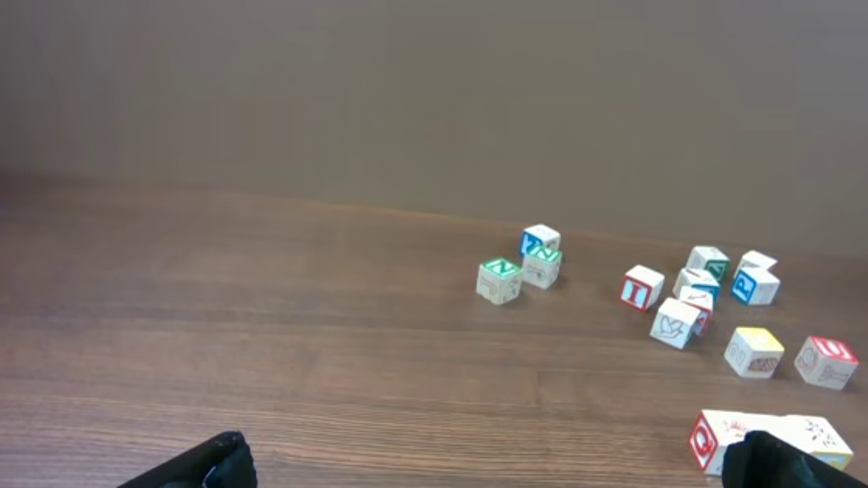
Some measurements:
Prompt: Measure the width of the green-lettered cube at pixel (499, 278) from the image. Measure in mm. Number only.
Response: 40

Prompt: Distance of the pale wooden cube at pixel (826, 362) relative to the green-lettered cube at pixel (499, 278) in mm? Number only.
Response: 279

